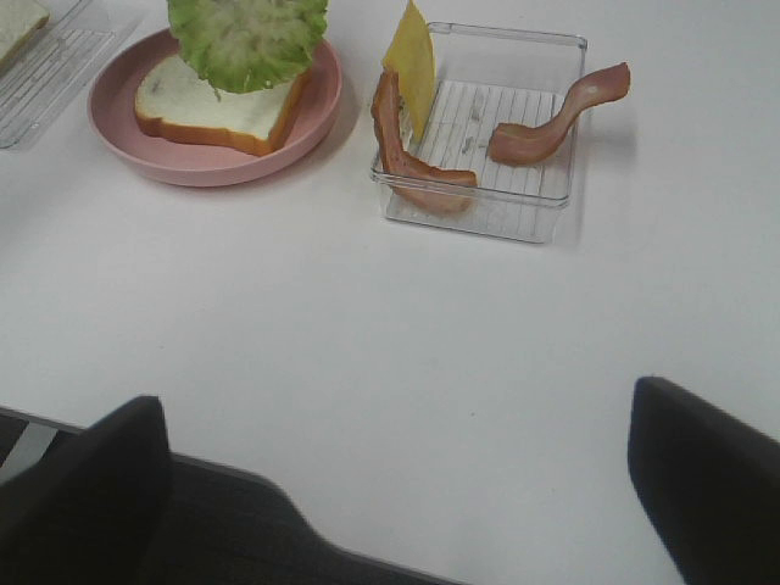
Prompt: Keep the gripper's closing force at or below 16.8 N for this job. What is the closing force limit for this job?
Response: 16.8 N

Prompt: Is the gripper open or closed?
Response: It is open.

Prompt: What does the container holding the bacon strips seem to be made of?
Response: It seems to be made of clear plastic.

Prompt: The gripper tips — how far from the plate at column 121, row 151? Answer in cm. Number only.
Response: 39.9

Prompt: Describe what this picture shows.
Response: A gripper with dark fingers is over a white table that has a slice of bread and a green lettuce leaf on a pink plate, next to a clear bin holding bacon strips and a yellow piece that looks like cheese.

